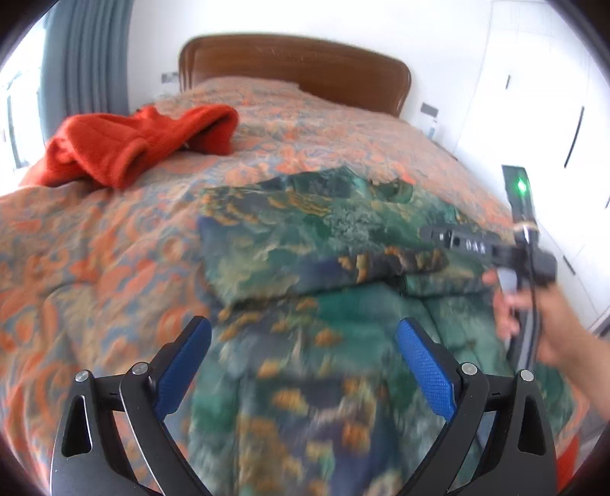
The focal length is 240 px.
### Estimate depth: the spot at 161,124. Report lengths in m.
Around 0.496 meters.

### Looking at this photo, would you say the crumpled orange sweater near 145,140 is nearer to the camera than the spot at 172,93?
Yes.

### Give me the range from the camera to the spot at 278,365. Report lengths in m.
Around 0.186 meters.

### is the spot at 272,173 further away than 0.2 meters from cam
Yes.

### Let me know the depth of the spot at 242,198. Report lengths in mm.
Around 337 millimeters.

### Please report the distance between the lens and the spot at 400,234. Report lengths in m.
Around 0.326 meters.

